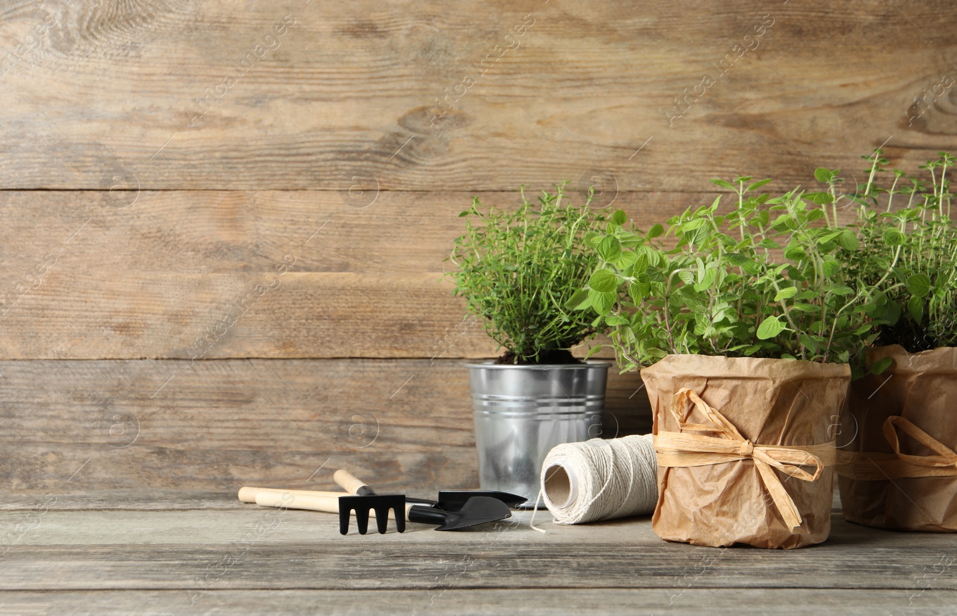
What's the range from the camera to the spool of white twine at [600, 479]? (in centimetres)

I'd estimate 69.5 cm.

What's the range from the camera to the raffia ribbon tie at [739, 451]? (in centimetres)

I'd estimate 61.1 cm.

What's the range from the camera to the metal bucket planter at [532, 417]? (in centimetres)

I'd estimate 75.4 cm.

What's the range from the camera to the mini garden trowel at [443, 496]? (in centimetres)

I'd estimate 73.4 cm.

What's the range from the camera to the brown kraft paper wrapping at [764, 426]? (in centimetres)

I'd estimate 61.1 cm.

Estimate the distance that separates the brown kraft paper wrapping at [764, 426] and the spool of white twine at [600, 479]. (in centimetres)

I'd say 13.6 cm.

